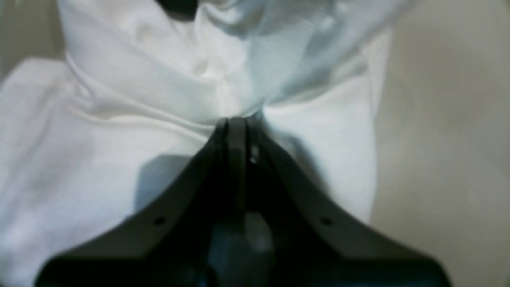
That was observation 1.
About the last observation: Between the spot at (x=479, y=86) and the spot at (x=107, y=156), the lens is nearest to the spot at (x=107, y=156).
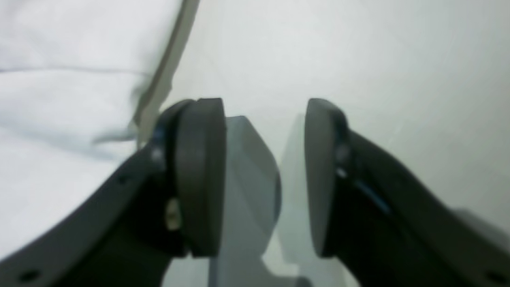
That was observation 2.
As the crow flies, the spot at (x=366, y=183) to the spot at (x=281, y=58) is 6 centimeters.
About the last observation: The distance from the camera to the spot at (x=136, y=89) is 13 centimeters.
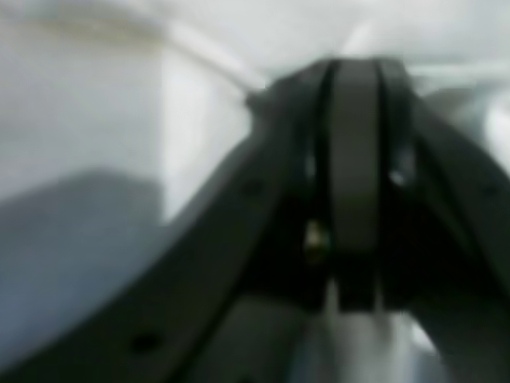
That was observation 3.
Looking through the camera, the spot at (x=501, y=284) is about 6 centimeters away.
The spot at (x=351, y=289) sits 10 centimeters from the camera.
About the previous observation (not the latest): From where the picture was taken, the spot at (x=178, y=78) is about 13 centimeters away.
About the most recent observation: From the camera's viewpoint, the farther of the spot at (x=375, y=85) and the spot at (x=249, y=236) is the spot at (x=375, y=85).
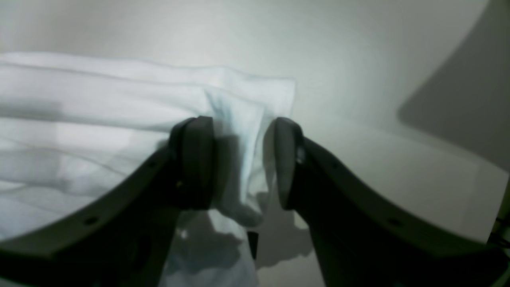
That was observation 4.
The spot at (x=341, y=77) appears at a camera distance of 14 centimeters.
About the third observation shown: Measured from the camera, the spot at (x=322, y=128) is 10 centimeters away.
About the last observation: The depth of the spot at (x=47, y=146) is 11 centimeters.
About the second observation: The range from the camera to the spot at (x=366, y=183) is 8 centimeters.
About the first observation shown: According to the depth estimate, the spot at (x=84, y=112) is 11 centimeters from the camera.
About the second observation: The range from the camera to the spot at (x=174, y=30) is 13 centimeters.
